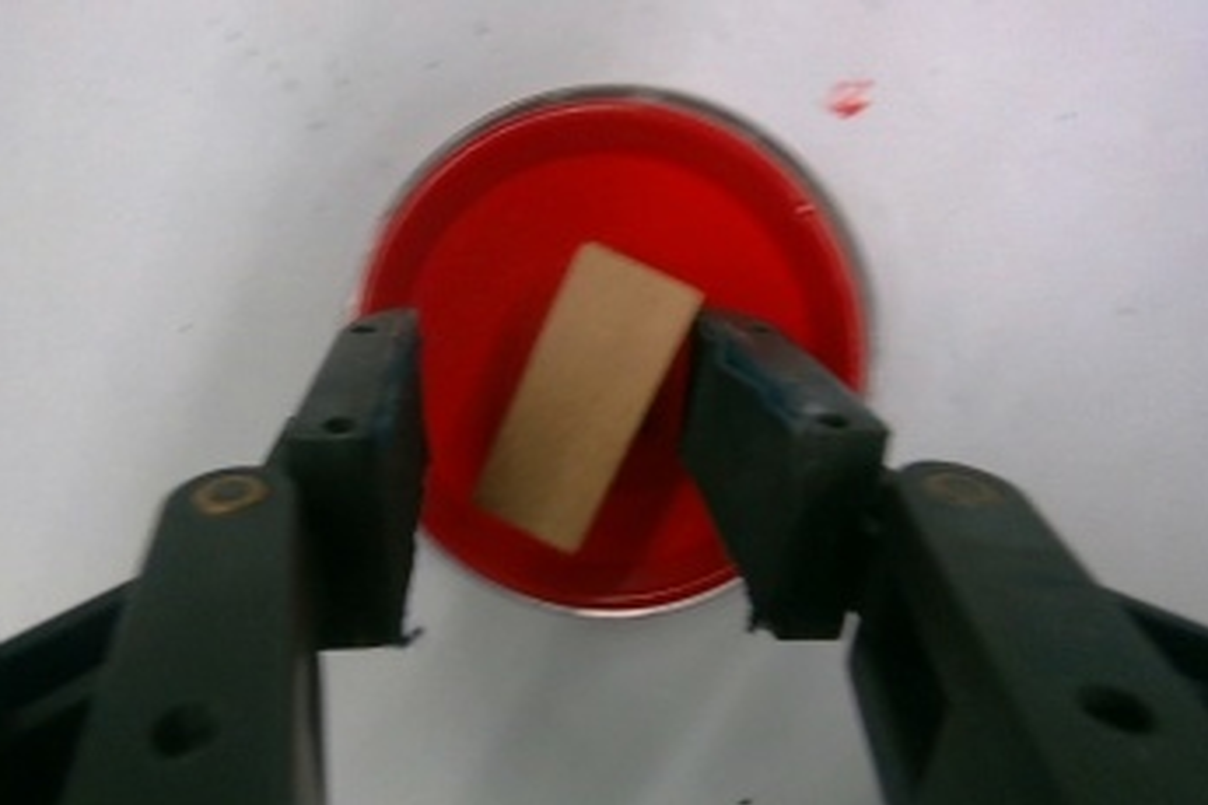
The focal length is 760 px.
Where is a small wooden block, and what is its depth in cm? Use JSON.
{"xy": [621, 316], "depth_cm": 9.2}
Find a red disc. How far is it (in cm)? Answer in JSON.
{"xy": [632, 169], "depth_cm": 10.9}
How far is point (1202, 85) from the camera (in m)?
0.104
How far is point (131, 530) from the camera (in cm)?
15.0
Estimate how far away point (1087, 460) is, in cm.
11.6
